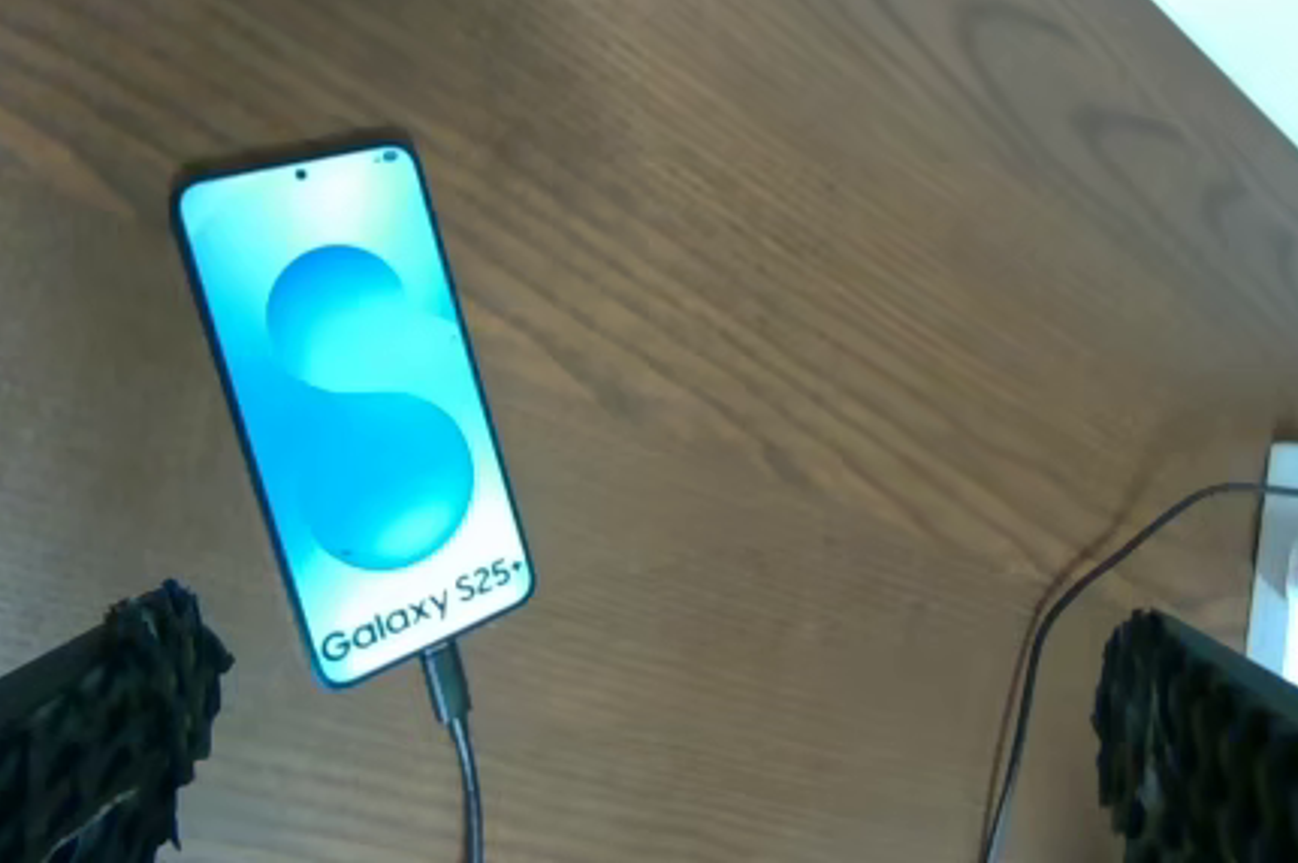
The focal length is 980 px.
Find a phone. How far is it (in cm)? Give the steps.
Location: (309, 242)
Edge pixels: (287, 157), (424, 648)
Span in pixels = √((424 − 287)² + (648 − 157)²) = 510 px
True span ≈ 15.8 cm
Distance from the camera = focal length × true span ÷ span in pixels = 980 × 15.8 ÷ 510 = 30.4 cm
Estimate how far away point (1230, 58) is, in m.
0.621
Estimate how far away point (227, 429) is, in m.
0.288
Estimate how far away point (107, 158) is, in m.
0.274
